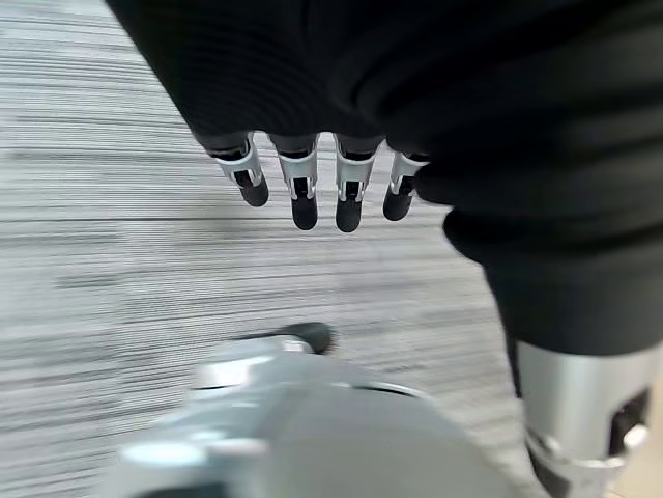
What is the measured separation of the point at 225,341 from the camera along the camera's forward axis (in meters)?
0.520

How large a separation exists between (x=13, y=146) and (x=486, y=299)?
2.728ft

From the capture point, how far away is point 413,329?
602 mm

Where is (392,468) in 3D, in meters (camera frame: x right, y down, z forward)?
(0.020, 0.075, 0.121)

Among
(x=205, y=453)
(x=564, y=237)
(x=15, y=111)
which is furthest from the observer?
(x=15, y=111)

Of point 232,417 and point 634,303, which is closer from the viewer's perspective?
point 634,303

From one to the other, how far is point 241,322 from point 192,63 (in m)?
0.497

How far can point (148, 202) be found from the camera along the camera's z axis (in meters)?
0.514

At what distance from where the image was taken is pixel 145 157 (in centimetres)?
52.0

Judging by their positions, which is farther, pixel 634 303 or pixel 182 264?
pixel 182 264

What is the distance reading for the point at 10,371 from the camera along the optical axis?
0.444 m

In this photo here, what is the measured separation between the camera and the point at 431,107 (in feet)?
0.182

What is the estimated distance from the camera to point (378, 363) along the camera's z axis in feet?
1.903

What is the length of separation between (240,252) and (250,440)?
441mm

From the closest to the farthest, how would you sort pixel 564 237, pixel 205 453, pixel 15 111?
pixel 564 237
pixel 205 453
pixel 15 111

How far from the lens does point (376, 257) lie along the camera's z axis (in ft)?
1.962

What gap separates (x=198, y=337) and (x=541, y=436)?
0.507m

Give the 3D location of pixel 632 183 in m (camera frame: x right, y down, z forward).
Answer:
(0.048, -0.014, 0.053)

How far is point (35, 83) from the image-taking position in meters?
0.495

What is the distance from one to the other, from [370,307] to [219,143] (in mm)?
499

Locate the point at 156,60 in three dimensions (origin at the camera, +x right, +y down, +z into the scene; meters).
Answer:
(-0.038, -0.044, 0.069)

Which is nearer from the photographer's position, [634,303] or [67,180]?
[634,303]

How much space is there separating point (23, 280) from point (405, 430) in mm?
579
